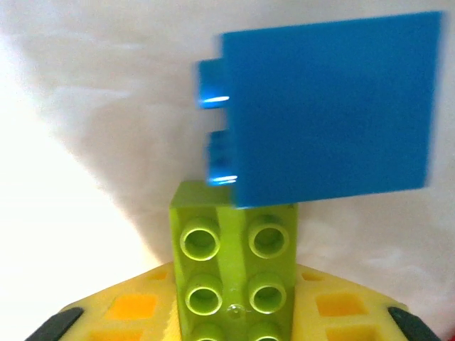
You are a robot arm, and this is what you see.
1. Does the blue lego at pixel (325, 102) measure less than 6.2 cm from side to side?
Yes.
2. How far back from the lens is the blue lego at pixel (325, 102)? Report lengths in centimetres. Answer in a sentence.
From the viewpoint of this photo, the blue lego at pixel (325, 102) is 5.0 cm away.
